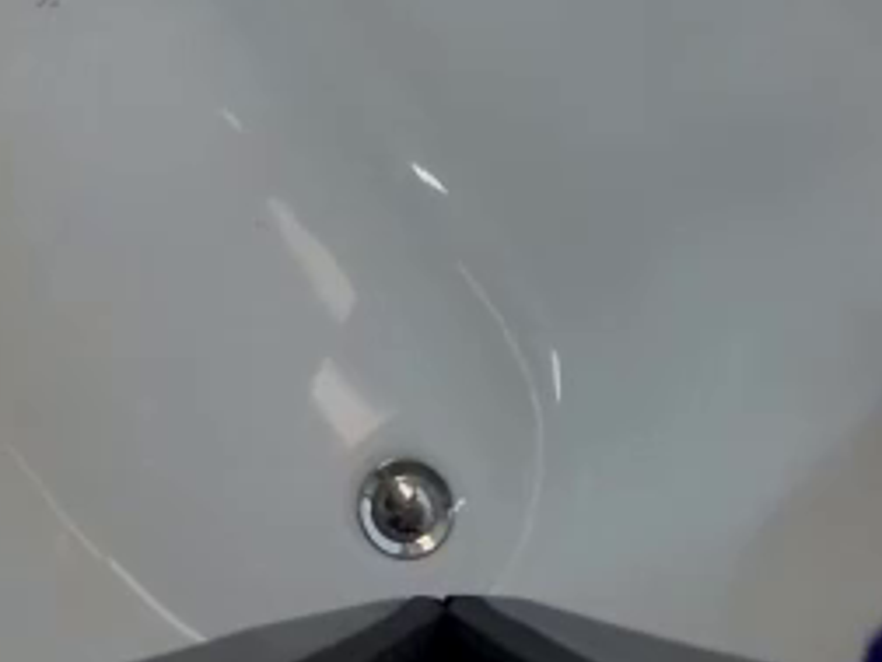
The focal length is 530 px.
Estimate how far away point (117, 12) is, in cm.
35.9
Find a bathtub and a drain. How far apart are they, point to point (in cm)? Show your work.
Bathtub: pixel (26, 159), depth ≈ 32.8 cm
Drain: pixel (407, 502), depth ≈ 34.8 cm
Difference across the image ≈ 38.8 cm
Depth difference = 34.8 - 32.8 = 2.0 cm
Straight-line distance = sqrt(difference across the image^2 + depth difference^2) = sqrt(38.8^2 + 2.0^2) = 38.9 cm
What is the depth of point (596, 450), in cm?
35.6
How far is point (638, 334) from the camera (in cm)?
35.2
